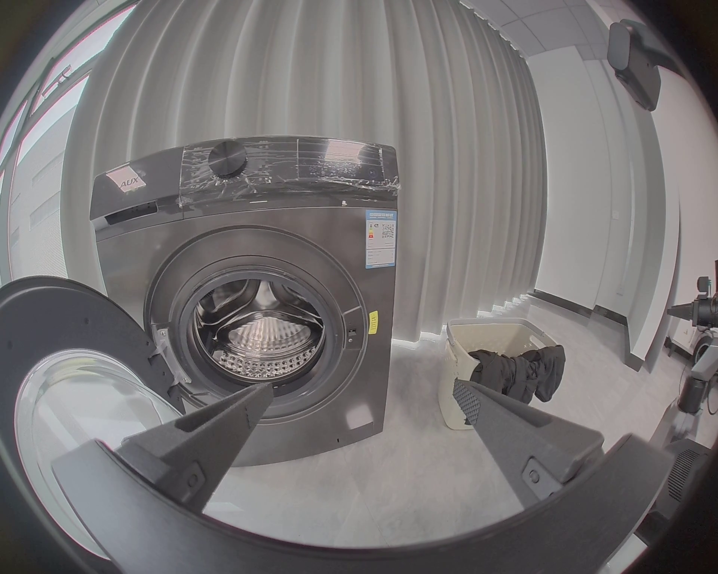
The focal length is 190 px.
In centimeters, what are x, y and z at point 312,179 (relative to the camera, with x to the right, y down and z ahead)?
(-7.3, -16.9, 27.5)

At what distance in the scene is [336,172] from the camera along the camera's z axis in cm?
28.7

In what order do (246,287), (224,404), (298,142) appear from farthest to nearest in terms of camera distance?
(246,287) → (298,142) → (224,404)

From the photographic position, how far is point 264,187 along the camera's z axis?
0.834ft

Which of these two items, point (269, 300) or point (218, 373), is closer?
point (218, 373)

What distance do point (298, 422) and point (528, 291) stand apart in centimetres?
244.1

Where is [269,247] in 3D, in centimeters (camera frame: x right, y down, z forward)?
(-14.6, -6.6, 29.9)

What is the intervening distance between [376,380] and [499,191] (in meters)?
1.410

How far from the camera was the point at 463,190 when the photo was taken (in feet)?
3.060

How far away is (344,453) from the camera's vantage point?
51.8cm

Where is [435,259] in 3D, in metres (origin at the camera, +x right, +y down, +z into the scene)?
(0.423, -0.157, 1.026)

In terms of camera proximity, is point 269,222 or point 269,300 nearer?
point 269,222

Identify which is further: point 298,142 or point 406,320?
point 406,320

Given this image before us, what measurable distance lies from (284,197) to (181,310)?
0.267 metres

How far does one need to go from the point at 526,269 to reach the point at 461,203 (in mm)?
1223

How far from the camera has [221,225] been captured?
0.254m

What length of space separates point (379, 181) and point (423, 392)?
82.8 centimetres

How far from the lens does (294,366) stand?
503 mm

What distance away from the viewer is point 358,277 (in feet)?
1.209

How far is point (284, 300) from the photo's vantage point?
62.0 cm

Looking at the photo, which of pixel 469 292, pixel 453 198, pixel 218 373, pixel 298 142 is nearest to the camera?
pixel 298 142

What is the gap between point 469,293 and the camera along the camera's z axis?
1.251 m

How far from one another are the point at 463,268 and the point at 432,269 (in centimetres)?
24.6
